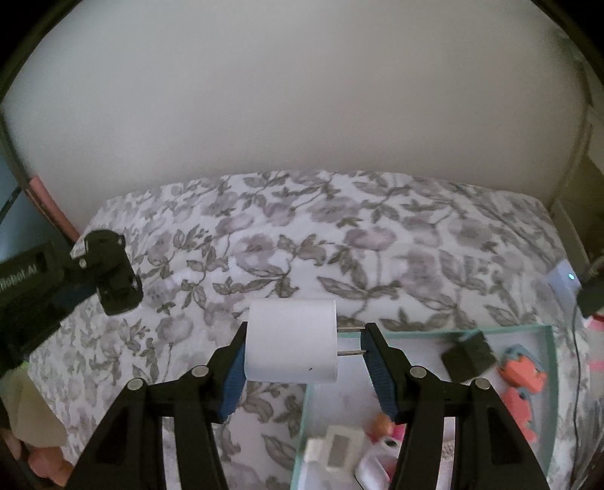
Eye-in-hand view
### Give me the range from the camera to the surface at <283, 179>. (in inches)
Roughly 15.8 inches.

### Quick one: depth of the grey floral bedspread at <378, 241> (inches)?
Roughly 11.5 inches.

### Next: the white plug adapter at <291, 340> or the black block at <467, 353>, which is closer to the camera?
The white plug adapter.

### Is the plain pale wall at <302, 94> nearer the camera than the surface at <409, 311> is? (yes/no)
No.

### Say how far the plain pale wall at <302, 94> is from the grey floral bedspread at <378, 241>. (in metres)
Roughly 0.281 metres.

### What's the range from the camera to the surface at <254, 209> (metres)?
Roughly 0.367 metres.

